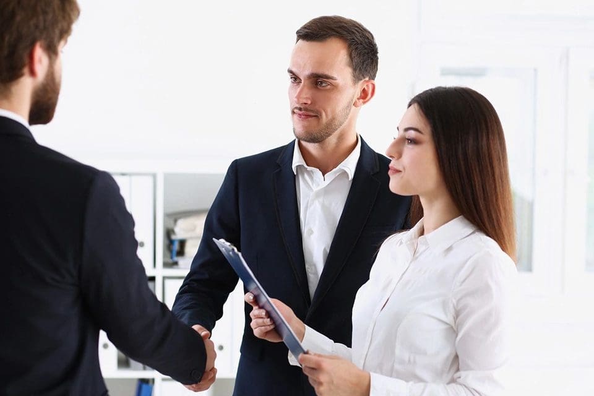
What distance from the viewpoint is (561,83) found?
3639 mm

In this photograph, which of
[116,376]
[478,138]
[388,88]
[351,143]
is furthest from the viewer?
[388,88]

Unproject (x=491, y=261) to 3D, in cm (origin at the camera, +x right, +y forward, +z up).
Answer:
(37, 130, -12)

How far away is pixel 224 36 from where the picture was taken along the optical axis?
139 inches

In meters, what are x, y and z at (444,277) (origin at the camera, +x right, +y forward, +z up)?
(0.29, 1.34, -0.16)

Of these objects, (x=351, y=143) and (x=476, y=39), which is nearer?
(x=351, y=143)

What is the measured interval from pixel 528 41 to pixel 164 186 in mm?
2043

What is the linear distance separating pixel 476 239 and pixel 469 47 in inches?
98.1

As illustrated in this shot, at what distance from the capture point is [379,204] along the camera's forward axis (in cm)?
187

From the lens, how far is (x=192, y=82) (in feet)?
11.6

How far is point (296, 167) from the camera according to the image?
1.94 meters

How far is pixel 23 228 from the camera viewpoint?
1056mm

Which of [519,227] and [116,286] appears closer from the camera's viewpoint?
[116,286]

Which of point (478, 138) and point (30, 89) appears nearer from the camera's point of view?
point (30, 89)

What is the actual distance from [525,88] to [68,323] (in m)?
3.15

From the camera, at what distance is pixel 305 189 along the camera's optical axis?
1.94 metres

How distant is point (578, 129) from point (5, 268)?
3252 mm

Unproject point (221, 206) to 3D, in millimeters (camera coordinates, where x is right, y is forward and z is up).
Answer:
(-216, 1949, -24)

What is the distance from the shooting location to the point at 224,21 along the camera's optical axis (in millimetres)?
3520

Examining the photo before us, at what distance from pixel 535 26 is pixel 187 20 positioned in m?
1.82

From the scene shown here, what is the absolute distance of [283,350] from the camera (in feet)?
6.05

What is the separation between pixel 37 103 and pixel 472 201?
842 mm

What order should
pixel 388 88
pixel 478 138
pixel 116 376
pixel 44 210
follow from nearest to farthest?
pixel 44 210
pixel 478 138
pixel 116 376
pixel 388 88
